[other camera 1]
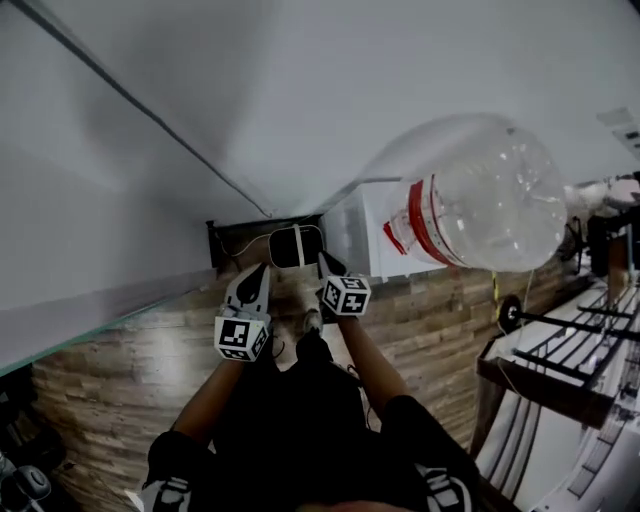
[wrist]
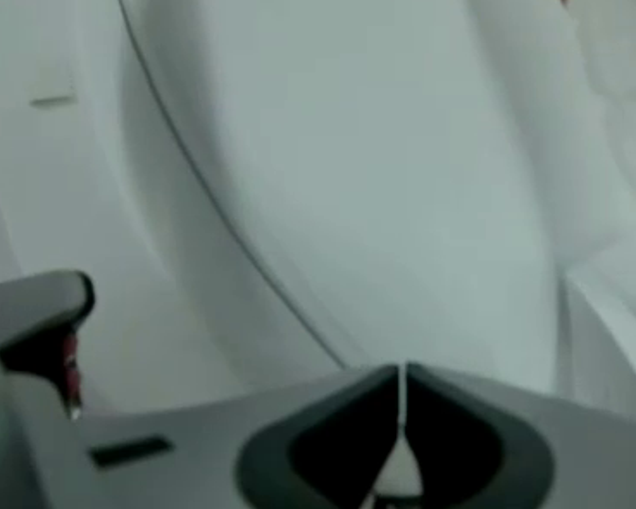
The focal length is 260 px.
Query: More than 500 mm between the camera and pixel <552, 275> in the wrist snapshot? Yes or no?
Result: no
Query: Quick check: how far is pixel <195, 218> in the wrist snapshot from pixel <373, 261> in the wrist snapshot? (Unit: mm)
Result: About 279 mm, straight-line.
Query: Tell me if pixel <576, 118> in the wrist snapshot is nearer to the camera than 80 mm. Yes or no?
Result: no
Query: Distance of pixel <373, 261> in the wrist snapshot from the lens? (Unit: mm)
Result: That's 316 mm.
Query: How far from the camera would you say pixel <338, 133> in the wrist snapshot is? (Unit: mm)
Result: 263 mm, roughly.
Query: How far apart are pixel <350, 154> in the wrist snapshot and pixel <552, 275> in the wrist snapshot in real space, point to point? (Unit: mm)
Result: 274 mm or so.
